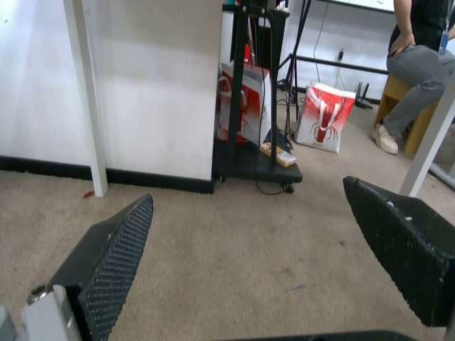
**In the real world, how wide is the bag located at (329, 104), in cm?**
26 centimeters.

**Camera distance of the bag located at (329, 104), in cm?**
144 centimeters.

